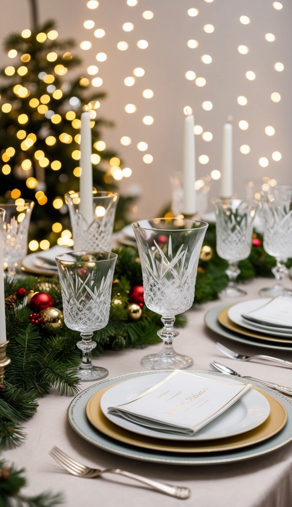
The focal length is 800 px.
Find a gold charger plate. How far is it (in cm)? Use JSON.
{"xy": [189, 447], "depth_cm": 101.2}
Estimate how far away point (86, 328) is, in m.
1.271
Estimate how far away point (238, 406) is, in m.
1.099
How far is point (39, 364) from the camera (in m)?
1.260
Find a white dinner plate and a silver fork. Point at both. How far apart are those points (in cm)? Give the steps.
White dinner plate: pixel (214, 430), depth ≈ 103.2 cm
Silver fork: pixel (96, 473), depth ≈ 98.0 cm
Offset across the image ≈ 15.5 cm
Depth offset = 103.2 - 98.0 = 5.2 cm
Total distance = √(offset across the image² + depth offset²) = √(15.5² + 5.2²) = 16.3 cm
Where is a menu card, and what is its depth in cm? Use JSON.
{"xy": [181, 403], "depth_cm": 108.6}
